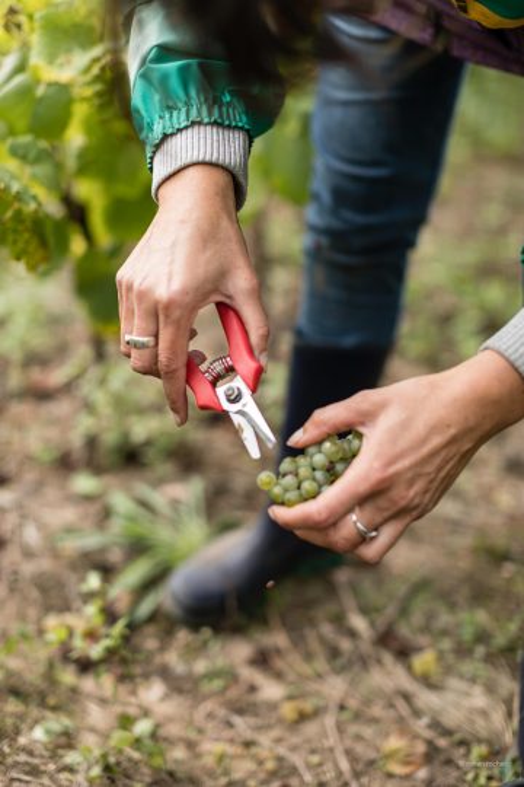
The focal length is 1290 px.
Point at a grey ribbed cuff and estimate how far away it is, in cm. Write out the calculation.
Pixel: (204, 152)
Opposite edges: (155, 155), (248, 153)
Size in pixels = √((248 − 155)² + (155 − 153)²) = 93 px
Physical size ≈ 6.8 cm
Depth = focal length × physical size ÷ size in pixels = 1290 × 6.8 ÷ 93 = 94.3 cm
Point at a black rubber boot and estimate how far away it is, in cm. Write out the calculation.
Pixel: (267, 542)
Opposite edges: (205, 624), (351, 350)
Size in pixels = √((351 − 205)² + (624 − 350)²) = 310 px
Physical size ≈ 32.6 cm
Depth = focal length × physical size ÷ size in pixels = 1290 × 32.6 ÷ 310 = 135.7 cm
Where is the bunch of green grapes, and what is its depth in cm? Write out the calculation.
Pixel: (310, 470)
Opposite edges: (268, 494), (361, 439)
Size in pixels = √((361 − 268)² + (494 − 439)²) = 108 px
Physical size ≈ 7.9 cm
Depth = focal length × physical size ÷ size in pixels = 1290 × 7.9 ÷ 108 = 94.4 cm
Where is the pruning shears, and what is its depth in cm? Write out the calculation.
Pixel: (233, 388)
Opposite edges: (217, 303), (253, 458)
Size in pixels = √((253 − 217)² + (458 − 303)²) = 159 px
Physical size ≈ 11.6 cm
Depth = focal length × physical size ÷ size in pixels = 1290 × 11.6 ÷ 159 = 94.1 cm
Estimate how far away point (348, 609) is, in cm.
138.6
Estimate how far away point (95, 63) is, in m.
1.146
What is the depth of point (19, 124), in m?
1.149
